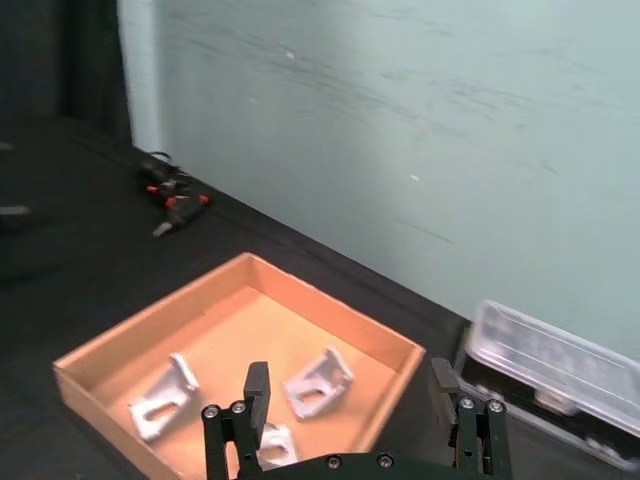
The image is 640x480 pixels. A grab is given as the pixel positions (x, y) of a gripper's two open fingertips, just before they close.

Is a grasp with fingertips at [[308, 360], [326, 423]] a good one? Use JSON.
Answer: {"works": true}

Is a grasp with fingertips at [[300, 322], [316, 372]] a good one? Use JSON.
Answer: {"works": false, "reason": "finger_hits_object"}

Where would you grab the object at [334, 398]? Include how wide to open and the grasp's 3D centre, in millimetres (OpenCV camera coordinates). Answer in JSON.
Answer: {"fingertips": [[305, 364], [338, 418]], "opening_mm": 55, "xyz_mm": [1, 121, 318]}

